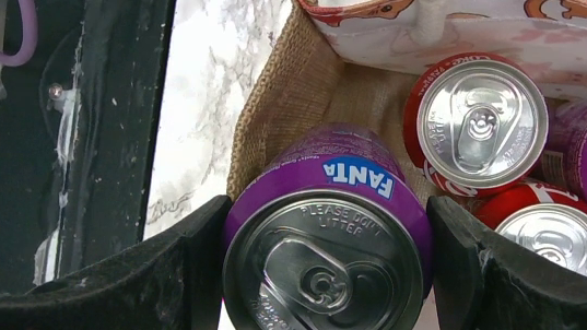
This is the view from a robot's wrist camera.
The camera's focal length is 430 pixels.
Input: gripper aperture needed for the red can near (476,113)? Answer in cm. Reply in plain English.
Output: Close to 6.0 centimeters.
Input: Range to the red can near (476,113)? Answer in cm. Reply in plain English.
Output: Approximately 17.8 centimeters.
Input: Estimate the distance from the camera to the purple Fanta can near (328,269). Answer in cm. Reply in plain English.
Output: Looks like 11.3 centimeters.
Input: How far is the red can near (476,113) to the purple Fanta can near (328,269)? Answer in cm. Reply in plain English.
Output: Around 9.9 centimeters, point to point.
